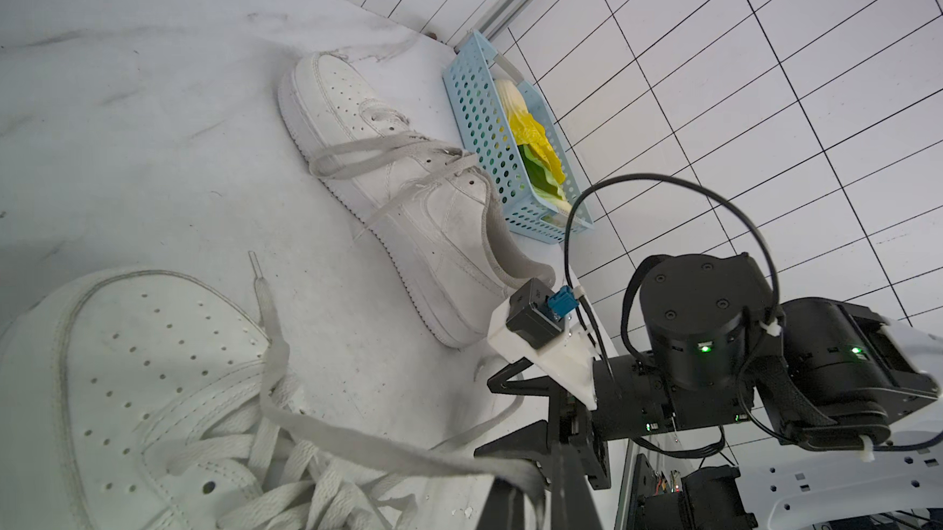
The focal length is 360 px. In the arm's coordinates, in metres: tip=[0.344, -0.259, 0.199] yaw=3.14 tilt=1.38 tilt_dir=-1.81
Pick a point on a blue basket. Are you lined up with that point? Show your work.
Blue basket: pixel (533, 216)
Where the gripper would land if lowered straight down: (331, 527)
Gap right in the image ≈ 0.168 m
Gap up in the image ≈ 0.366 m
Image right, in the arm's axes = (cos(yaw), sin(yaw)) = (cos(3.14), sin(3.14)) = (-1.000, 0.002)
Image up, in the arm's axes = (-sin(yaw), cos(yaw)) = (-0.002, -1.000)
Move = gap right × image right + gap up × image up = 0.168 × (-1.000, 0.002) + 0.366 × (-0.002, -1.000) = (-0.169, -0.366) m
Goal = tip + move = (0.344, -0.259) + (-0.169, -0.366) = (0.175, -0.625) m
Distance to move = √((-0.169)² + (-0.366)²) = 0.403 m
Lined up (within 0.02 m)? 0.403 ≥ 0.02, so no
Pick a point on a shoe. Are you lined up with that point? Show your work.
Shoe: pixel (415, 187)
Where the gripper would land if lowered straight down: (331, 527)
Gap right in the image ≈ -0.009 m (measured parallel to the ground, though from here the point appears right of the landing spot)
Gap up in the image ≈ 0.208 m
Image right, in the arm's axes = (cos(yaw), sin(yaw)) = (cos(3.14), sin(3.14)) = (-1.000, 0.002)
Image up, in the arm's axes = (-sin(yaw), cos(yaw)) = (-0.002, -1.000)
Move = gap right × image right + gap up × image up = -0.009 × (-1.000, 0.002) + 0.208 × (-0.002, -1.000) = (0.009, -0.208) m
Goal = tip + move = (0.344, -0.259) + (0.009, -0.208) = (0.353, -0.467) m
Distance to move = √(0.009² + (-0.208)²) = 0.208 m
Lined up (within 0.02 m)? 0.208 ≥ 0.02, so no
